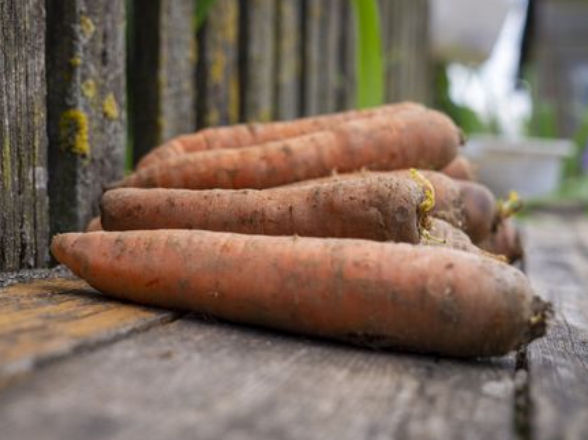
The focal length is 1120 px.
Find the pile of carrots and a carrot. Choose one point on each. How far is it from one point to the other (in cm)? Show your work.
Pile of carrots: at (318, 233), depth ≈ 43.0 cm
Carrot: at (318, 286), depth ≈ 40.3 cm
Offset in the image plane ≈ 1.9 cm
Depth offset = 43.0 − 40.3 = 2.7 cm
Straight-line distance = √(offset in the image plane² + depth offset²) = √(1.9² + 2.7²) = 3.3 cm
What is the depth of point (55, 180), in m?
0.485
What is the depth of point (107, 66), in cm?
49.3
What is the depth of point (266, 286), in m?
0.406
